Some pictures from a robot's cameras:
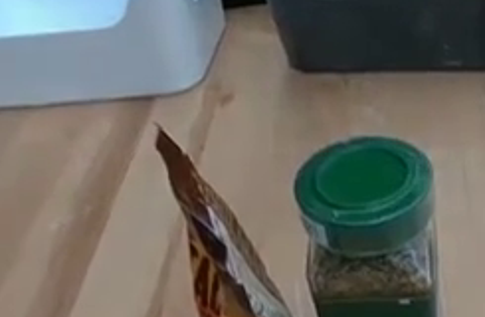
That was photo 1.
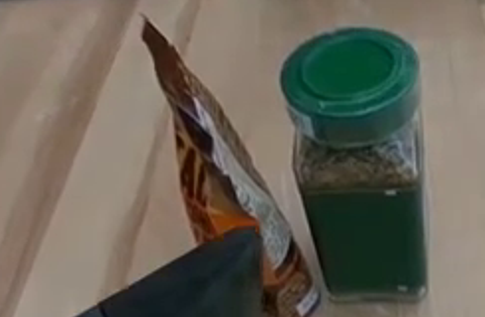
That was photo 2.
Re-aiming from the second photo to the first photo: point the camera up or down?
up
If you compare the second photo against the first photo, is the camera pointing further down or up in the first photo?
up
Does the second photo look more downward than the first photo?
yes
